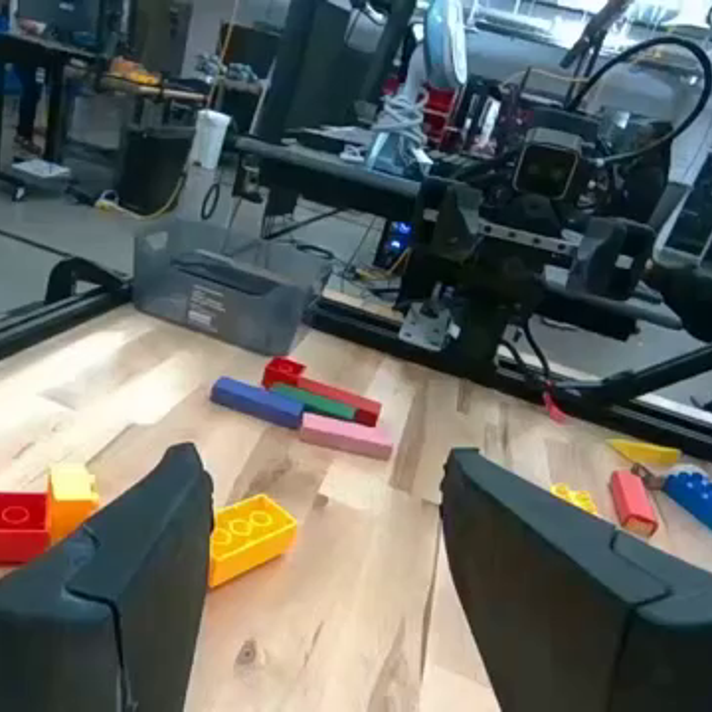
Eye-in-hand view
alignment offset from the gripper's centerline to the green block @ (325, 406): right: 0.034 m; down: 0.164 m
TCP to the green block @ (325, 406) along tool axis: 0.400 m
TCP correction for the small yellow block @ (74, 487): left: 0.115 m; down: 0.123 m
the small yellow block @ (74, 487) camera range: 0.339 m
